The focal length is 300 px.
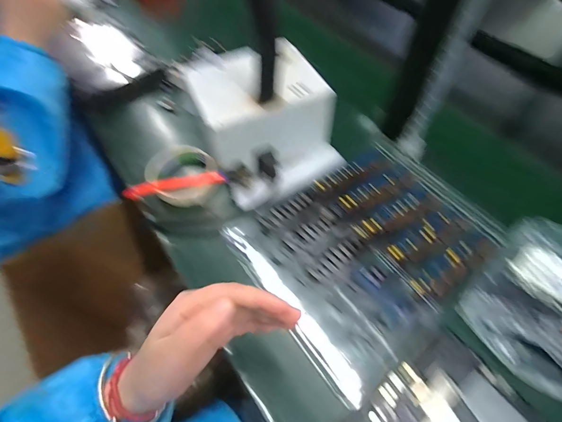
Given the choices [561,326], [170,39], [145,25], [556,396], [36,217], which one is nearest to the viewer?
[556,396]

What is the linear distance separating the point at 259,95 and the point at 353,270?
22.6 centimetres

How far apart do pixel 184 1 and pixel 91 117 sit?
1.909 ft

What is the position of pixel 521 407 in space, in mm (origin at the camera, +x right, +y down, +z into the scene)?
(202, 165, 255)

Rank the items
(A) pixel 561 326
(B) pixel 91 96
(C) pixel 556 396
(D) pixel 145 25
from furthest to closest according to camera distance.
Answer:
(D) pixel 145 25
(B) pixel 91 96
(A) pixel 561 326
(C) pixel 556 396

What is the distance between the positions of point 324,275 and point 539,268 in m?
0.224

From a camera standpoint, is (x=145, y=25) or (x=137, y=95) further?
(x=145, y=25)

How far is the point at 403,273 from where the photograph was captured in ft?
1.121

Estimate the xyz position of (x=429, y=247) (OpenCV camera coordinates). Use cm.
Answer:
(17.6, 4.3, 35.9)

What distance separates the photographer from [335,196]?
0.388 meters

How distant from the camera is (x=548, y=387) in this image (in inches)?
10.51

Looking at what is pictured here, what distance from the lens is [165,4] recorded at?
2.737ft

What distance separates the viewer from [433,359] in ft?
0.914

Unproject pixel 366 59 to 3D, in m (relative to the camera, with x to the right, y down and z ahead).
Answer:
(0.173, -0.308, 0.617)

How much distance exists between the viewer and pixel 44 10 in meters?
0.539

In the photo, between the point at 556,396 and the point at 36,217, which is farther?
the point at 36,217

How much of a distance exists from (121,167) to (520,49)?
3.221ft

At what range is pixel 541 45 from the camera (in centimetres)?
73.7

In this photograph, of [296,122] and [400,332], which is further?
[296,122]

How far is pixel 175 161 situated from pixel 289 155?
16.1 cm

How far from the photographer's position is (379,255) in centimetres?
35.3

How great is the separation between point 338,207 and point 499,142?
2.574 ft

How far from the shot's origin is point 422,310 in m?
0.313
